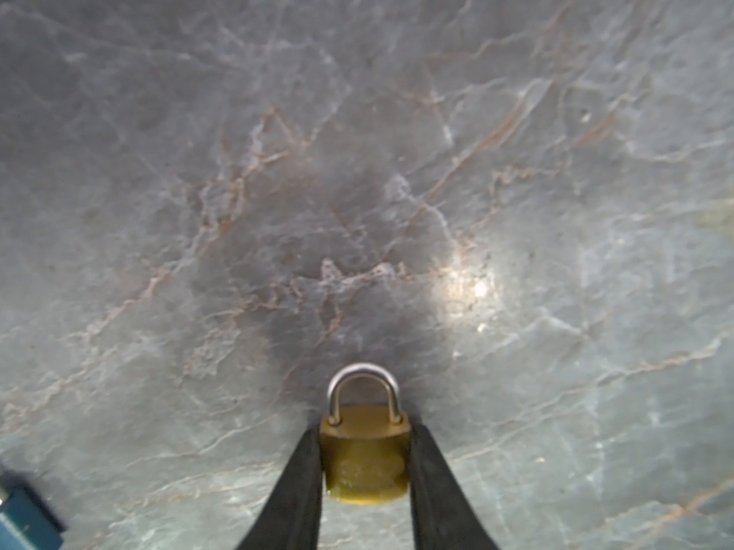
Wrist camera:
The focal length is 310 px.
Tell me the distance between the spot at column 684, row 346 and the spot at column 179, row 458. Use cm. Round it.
15 cm

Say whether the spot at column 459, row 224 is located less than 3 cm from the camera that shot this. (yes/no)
no

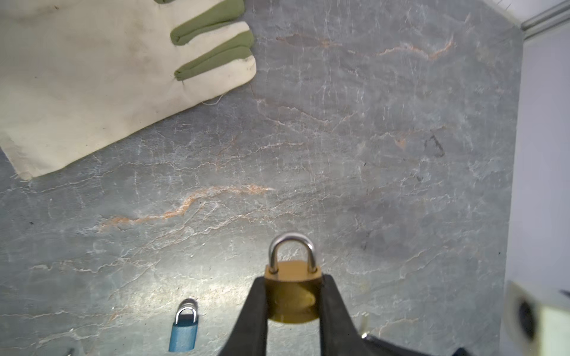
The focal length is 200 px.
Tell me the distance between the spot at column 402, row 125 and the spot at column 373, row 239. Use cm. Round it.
17 cm

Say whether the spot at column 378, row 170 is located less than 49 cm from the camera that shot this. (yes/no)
yes

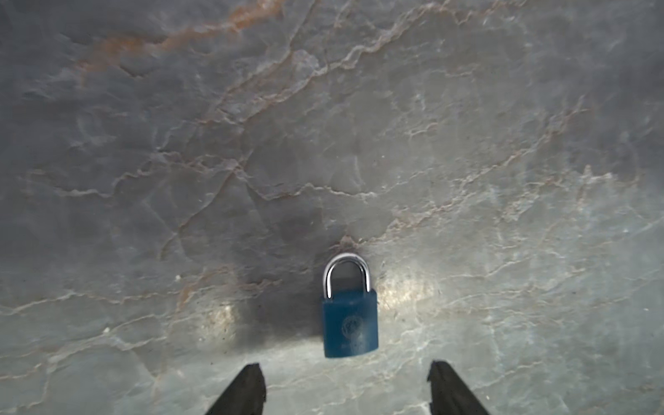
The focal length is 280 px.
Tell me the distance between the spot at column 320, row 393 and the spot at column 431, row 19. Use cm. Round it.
16 cm

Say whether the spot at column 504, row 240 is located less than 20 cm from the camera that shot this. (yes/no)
yes

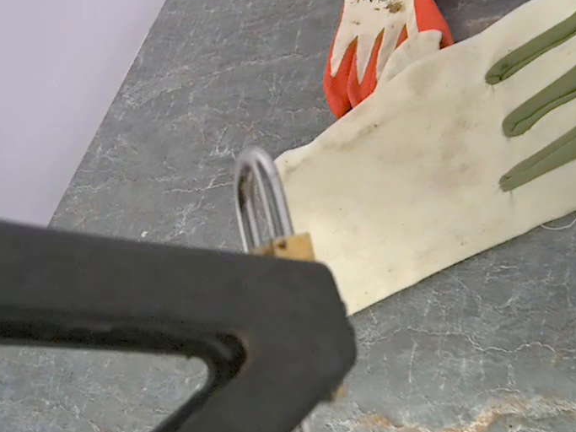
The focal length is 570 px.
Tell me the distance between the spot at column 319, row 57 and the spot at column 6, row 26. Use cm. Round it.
35 cm

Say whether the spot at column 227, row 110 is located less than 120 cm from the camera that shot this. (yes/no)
yes

